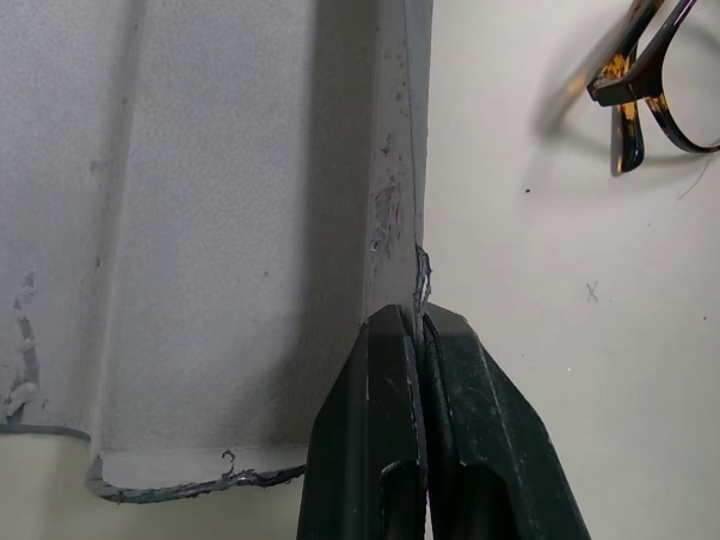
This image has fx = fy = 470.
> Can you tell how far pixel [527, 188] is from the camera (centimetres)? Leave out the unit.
12.0
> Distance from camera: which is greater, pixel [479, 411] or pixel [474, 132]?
pixel [474, 132]
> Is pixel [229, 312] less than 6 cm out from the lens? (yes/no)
No.
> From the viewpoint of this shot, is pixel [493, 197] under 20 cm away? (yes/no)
Yes.
